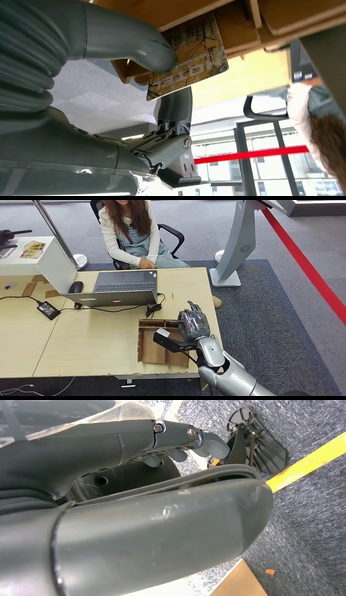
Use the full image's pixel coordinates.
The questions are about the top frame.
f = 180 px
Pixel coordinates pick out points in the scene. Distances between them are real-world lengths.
How long would a straight line from the point at (190, 179) to the point at (169, 172) be? Round it. Tell me briefly.
Answer:
Estimated: 15 cm.
Give me the depth of the point at (190, 179). Round it. Tell me briefly.
Answer:
Roughly 121 cm from the viewpoint.
Depth of the point at (169, 172) from the viewer? Round it. Answer in a sentence.
Answer:
I'd estimate 119 cm.
